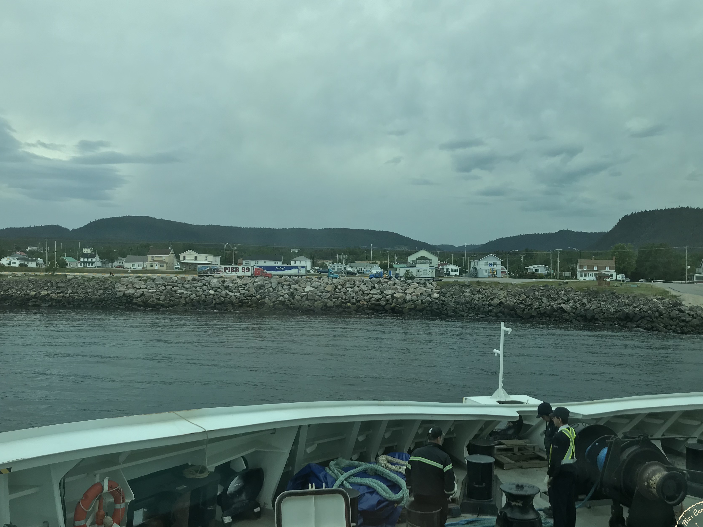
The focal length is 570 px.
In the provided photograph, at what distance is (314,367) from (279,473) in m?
20.4

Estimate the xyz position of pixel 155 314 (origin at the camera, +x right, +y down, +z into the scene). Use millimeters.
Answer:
(-16108, 4268, 46951)

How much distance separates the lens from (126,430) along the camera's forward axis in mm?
3907

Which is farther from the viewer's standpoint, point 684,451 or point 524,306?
point 524,306

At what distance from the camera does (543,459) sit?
6574mm

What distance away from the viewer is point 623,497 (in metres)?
4.48

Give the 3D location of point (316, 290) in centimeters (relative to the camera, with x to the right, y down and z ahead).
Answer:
(-365, 279, 5868)

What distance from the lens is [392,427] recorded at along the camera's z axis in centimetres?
596

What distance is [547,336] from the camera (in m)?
37.8

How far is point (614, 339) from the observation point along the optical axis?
124 feet

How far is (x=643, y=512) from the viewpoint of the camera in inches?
175

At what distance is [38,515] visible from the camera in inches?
135

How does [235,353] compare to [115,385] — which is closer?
[115,385]

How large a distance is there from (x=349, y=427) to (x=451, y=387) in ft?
56.5

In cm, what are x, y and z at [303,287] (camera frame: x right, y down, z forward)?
(-502, 255, 5957)

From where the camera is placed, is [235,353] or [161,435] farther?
[235,353]

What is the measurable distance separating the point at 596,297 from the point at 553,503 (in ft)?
182

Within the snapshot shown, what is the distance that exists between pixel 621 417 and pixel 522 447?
1.26 meters

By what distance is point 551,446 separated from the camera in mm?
4589

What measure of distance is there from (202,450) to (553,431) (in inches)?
113

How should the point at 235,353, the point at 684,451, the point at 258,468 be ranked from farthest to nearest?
the point at 235,353, the point at 684,451, the point at 258,468

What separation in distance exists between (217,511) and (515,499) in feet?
7.77

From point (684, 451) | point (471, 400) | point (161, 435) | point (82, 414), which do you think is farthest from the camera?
point (82, 414)
